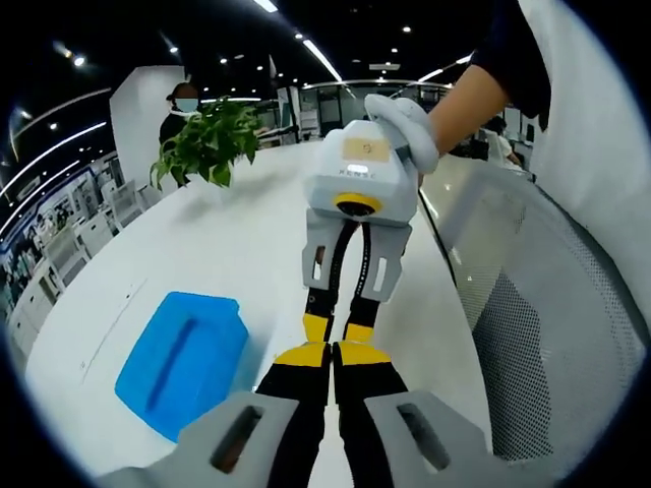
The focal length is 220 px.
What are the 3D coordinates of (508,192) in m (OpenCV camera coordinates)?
(0.279, -0.082, 0.243)

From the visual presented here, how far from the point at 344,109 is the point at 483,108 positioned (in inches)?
233.62

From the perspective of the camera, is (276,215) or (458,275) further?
(276,215)

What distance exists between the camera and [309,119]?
515.9cm

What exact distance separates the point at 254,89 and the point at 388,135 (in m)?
5.701

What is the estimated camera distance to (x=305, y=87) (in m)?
4.645

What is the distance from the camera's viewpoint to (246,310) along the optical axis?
26.7cm

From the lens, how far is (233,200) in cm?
64.6

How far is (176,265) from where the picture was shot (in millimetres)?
369

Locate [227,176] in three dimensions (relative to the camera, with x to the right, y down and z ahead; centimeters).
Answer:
(-30.7, -20.4, 56.6)

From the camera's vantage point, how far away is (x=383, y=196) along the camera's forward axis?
4.25 inches

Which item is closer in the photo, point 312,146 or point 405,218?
point 405,218

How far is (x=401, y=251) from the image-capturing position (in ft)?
0.524

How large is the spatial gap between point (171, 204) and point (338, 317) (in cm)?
95.4

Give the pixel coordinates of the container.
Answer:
(182,362)

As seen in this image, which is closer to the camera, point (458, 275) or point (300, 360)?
point (300, 360)

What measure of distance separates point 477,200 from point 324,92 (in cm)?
598.2

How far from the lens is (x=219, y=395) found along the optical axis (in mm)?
152
